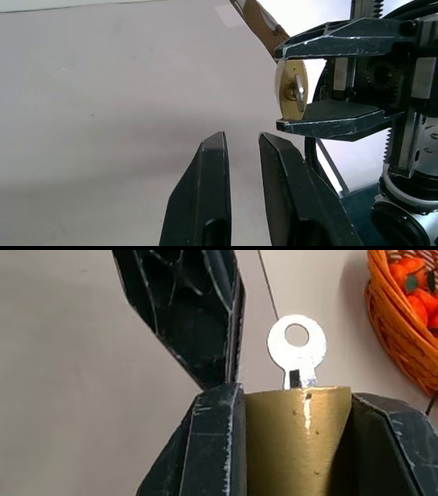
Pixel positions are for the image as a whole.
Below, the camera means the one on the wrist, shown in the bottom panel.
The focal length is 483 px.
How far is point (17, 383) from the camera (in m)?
0.26
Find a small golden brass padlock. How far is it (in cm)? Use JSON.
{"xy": [297, 446], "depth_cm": 9.1}
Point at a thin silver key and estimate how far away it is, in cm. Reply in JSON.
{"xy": [297, 351], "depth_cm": 10.7}
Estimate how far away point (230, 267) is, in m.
0.11
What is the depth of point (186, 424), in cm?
8.3
